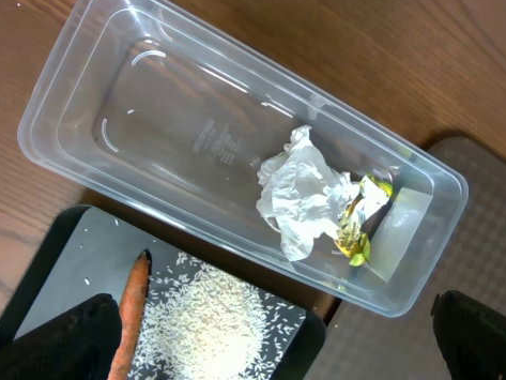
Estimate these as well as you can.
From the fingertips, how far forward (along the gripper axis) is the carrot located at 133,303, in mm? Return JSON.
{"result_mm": 172}
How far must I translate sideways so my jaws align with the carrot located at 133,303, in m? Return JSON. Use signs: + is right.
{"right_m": -0.131}
